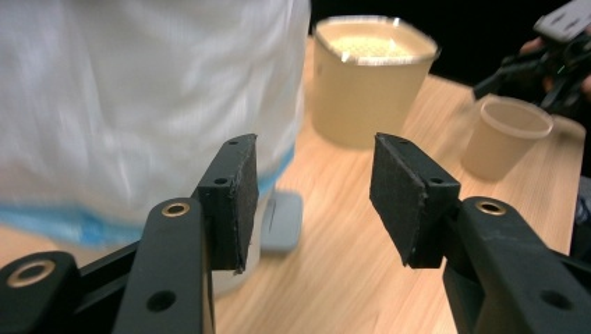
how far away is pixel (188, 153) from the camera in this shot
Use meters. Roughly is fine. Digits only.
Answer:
0.13
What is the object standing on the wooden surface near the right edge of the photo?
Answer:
It is a small, plain beige cup.
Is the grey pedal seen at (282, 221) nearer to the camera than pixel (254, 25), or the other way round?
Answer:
pixel (254, 25)
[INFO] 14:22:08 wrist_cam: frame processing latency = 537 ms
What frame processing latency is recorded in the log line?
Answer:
The recorded frame processing latency is 537 ms.
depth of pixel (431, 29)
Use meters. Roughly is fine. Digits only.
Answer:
1.05
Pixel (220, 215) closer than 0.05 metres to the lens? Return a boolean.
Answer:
false
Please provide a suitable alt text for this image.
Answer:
A black two-fingered gripper is open above a light wooden surface, with a white bag-lined container at the left and two beige containers behind.
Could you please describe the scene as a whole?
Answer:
The photo looks between two black gripper fingers towards a light wooden surface. A container covered by a white bag with a blue edge stands at the left, with a grey pedal-like piece at its base. Farther back are a larger beige container with pale contents and a smaller beige cup, with part of another dark device at the upper right.
